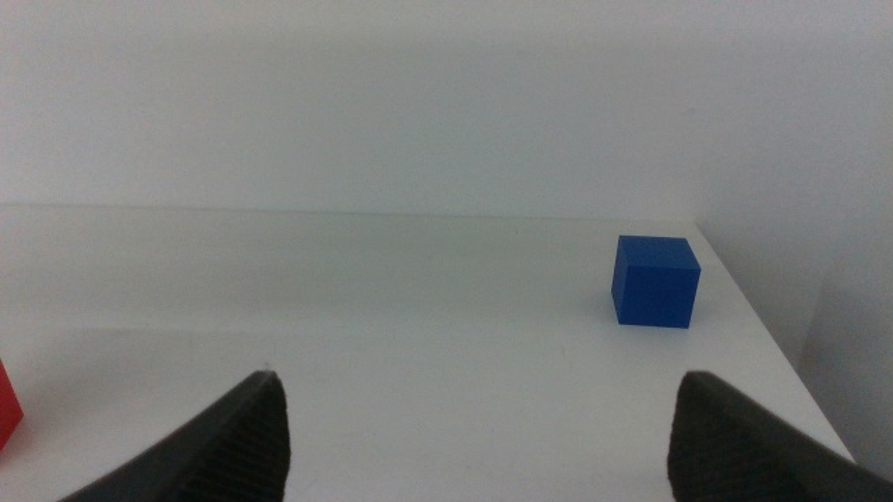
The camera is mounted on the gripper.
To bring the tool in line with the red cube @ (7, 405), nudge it left.
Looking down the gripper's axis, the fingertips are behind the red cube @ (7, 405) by 20 cm.
